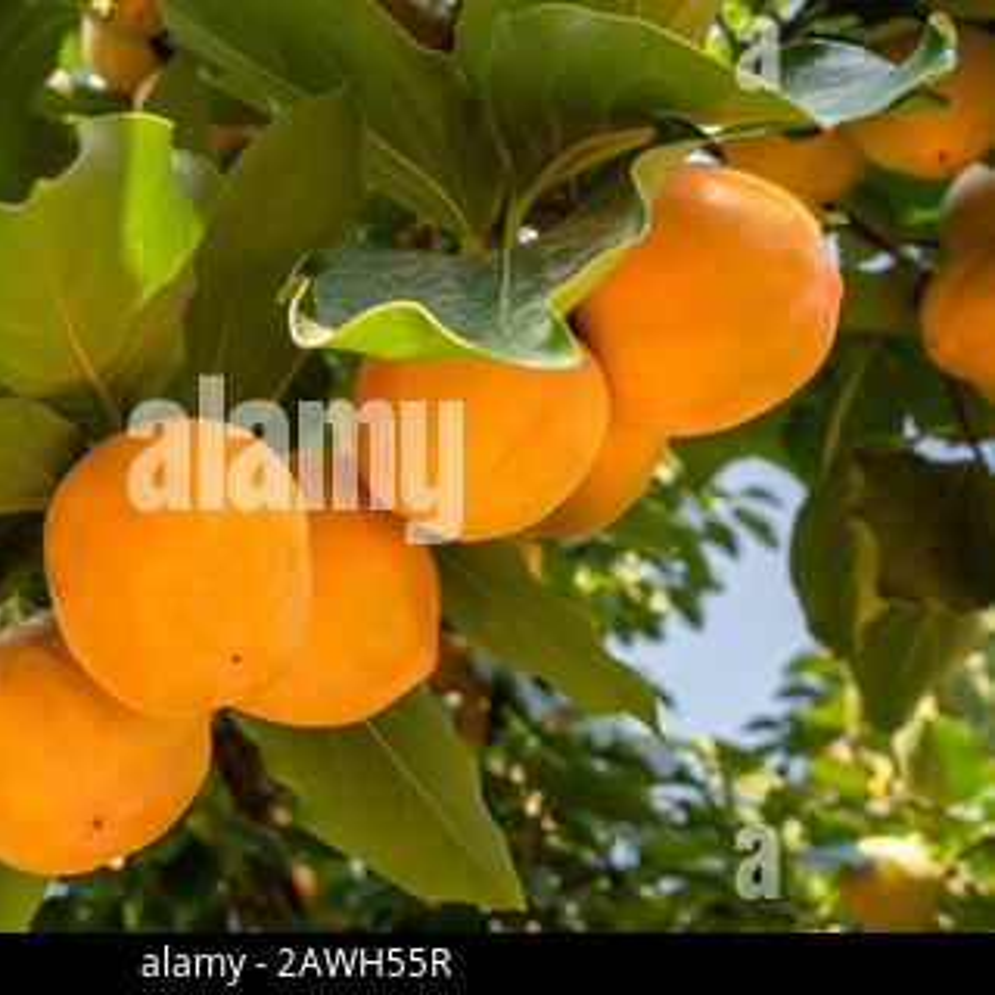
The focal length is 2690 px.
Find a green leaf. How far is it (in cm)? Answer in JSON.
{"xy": [480, 284], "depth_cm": 62.6}
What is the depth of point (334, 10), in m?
0.679
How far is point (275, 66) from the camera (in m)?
0.701
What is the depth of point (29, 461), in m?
0.658
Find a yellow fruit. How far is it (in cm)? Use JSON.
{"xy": [181, 567], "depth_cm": 61.7}
